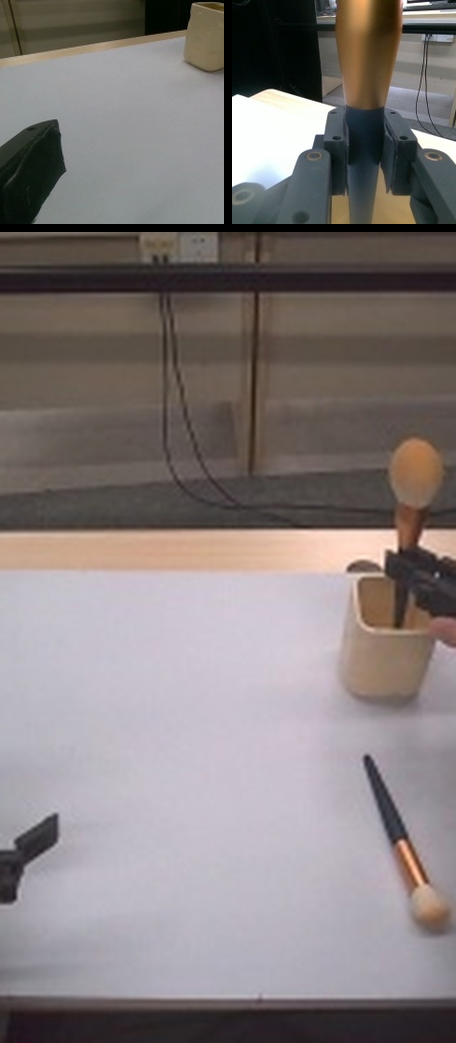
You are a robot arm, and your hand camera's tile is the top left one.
1. Please compute the straight-line distance between the cup at pixel x=215, y=36 and point x=46, y=70. A rough figure will do. Spell it out.
Twenty-nine centimetres
2. Please compute the straight-line distance between point x=85, y=100 and point x=63, y=58. A rough figure will do. Spell it out.
Sixteen centimetres
3. Please compute the straight-line distance between point x=85, y=185 and point x=131, y=88. A rough figure will do. Spell it out.
Nineteen centimetres
4. Please compute the straight-line distance between point x=193, y=194 and point x=170, y=83. A rough figure will do. Spell it out.
Twenty-two centimetres
